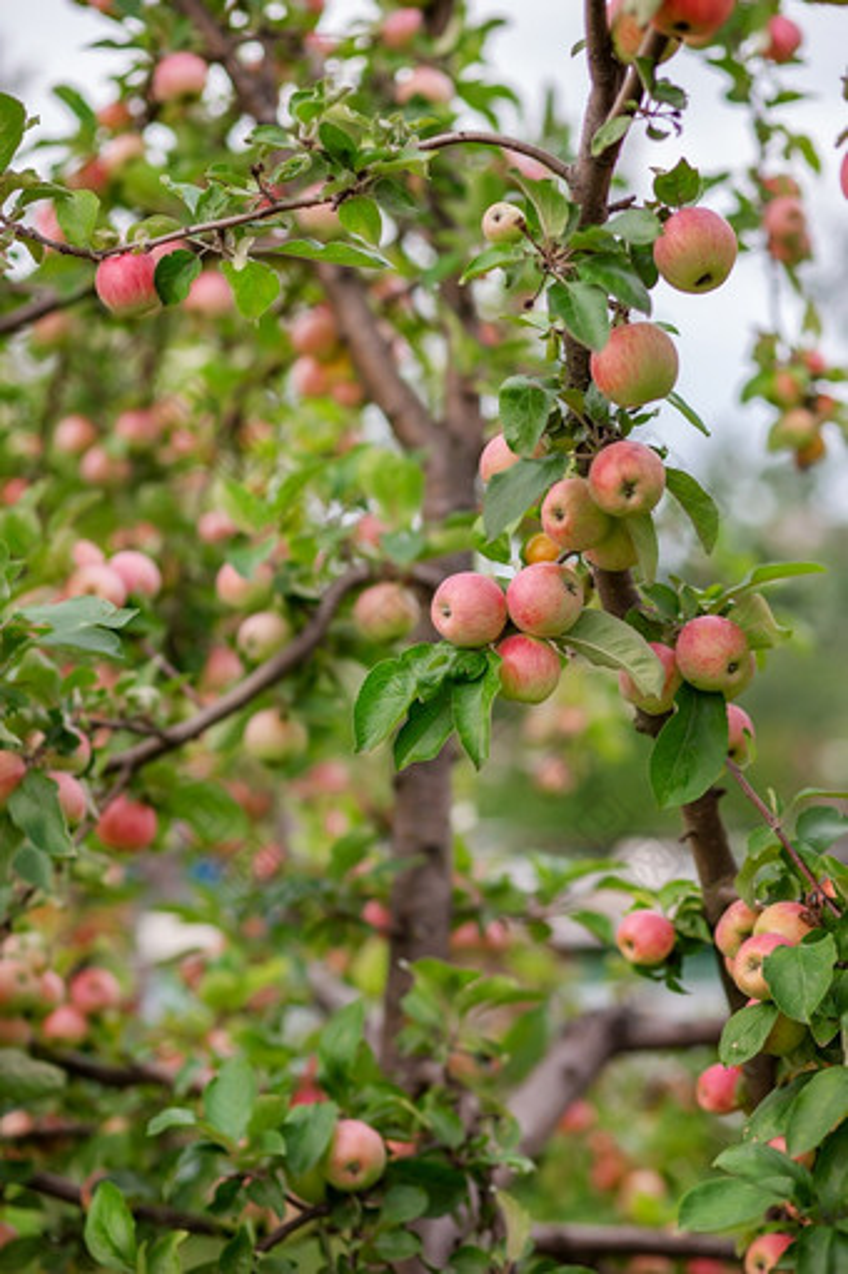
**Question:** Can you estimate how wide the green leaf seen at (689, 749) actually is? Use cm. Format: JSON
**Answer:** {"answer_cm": 4.6}

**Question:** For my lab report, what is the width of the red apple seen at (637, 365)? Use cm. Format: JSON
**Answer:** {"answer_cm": 5.2}

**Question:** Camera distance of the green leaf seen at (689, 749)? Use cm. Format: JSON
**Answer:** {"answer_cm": 130.6}

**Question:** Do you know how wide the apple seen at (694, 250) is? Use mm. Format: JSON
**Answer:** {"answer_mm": 52}

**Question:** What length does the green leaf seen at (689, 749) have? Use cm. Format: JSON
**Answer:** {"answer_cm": 7.7}

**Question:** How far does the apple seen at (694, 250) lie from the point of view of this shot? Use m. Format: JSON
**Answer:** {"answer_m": 1.231}

